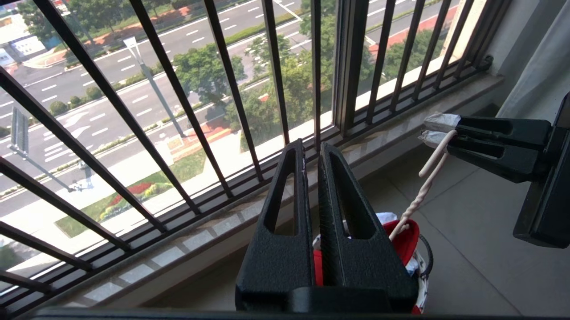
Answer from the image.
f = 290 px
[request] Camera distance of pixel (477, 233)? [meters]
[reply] ~1.303m.
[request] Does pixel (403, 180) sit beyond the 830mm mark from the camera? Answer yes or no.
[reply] Yes.
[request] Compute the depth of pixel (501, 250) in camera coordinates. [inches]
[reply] ~48.9in.
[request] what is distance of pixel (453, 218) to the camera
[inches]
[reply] ~53.4in.
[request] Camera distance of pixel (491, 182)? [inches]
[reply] ~56.5in.
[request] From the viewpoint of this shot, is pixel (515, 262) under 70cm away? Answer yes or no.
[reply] No.
